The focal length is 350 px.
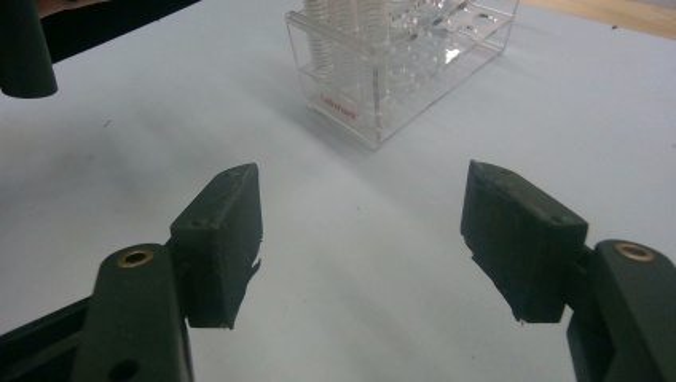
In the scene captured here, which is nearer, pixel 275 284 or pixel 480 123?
pixel 275 284

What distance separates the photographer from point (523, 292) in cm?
7.9

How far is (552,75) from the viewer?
0.27 m

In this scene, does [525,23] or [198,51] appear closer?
[525,23]

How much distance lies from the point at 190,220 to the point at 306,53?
190 millimetres

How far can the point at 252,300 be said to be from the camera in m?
0.18

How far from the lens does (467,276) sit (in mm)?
177

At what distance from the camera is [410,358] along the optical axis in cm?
15.7

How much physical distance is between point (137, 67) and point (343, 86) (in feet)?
0.80

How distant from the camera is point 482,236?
0.310 ft

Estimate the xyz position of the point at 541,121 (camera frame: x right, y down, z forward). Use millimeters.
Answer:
(141, -49, 237)

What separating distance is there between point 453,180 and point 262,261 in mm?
125

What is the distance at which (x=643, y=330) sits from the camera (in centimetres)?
5.1

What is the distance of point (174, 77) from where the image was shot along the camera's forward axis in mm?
326

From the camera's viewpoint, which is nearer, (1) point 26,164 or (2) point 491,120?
(2) point 491,120

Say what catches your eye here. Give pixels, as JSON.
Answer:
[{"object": "clear rack", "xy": [383, 88]}]

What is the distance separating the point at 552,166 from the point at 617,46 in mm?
152

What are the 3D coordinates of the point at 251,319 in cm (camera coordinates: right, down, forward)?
(-4.4, 6.5, 17.7)
